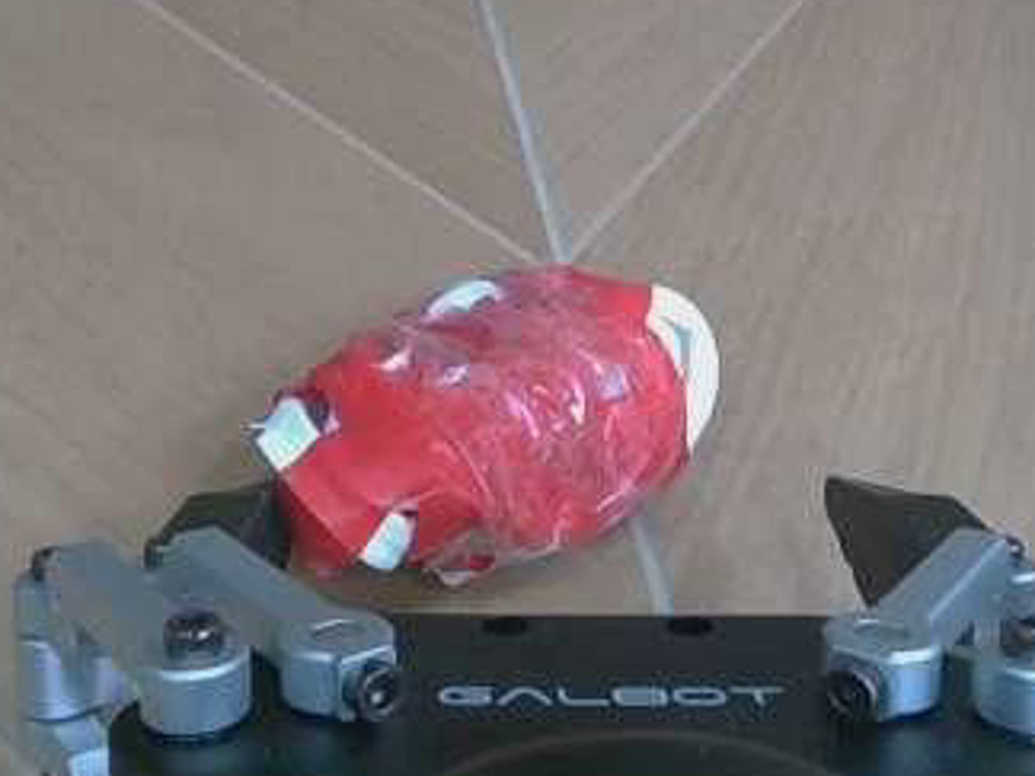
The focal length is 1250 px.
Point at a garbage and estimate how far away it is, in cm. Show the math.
Pixel: (496, 413)
Edge pixels: (443, 293), (552, 555)
Apparent size = √((552 − 443)² + (555 − 293)²) = 284 px
Real size ≈ 4.7 cm
Distance = focal length × real size ÷ apparent size = 1250 × 4.7 ÷ 284 = 20.7 cm
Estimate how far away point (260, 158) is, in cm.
27.8
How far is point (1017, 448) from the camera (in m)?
0.275
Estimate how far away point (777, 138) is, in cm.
32.6
